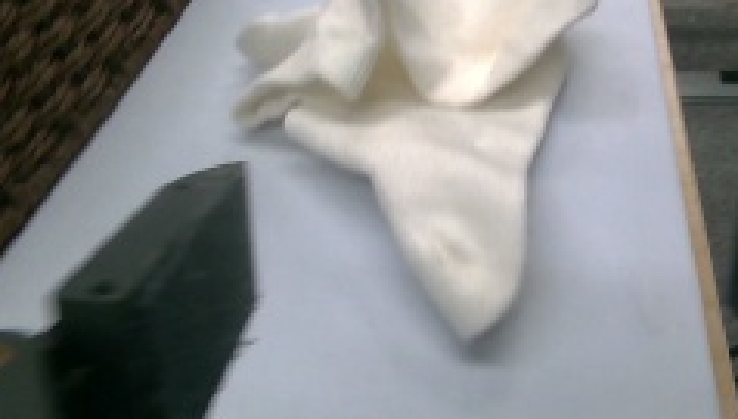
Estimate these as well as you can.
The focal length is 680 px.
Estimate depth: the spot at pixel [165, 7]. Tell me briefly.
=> It's 30.9cm away.
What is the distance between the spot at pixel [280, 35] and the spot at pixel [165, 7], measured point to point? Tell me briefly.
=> That's roughly 6.8cm.
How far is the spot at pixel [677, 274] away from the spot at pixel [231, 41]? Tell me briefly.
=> Estimated: 20.9cm.
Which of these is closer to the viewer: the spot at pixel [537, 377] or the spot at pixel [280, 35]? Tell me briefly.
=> Going with the spot at pixel [537, 377].
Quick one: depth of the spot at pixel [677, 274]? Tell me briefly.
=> 17.9cm.
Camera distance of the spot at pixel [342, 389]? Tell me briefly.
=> Roughly 17.6cm from the viewpoint.
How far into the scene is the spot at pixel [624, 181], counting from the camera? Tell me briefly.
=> Close to 20.6cm.
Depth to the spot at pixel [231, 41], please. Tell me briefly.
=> Estimated at 29.9cm.
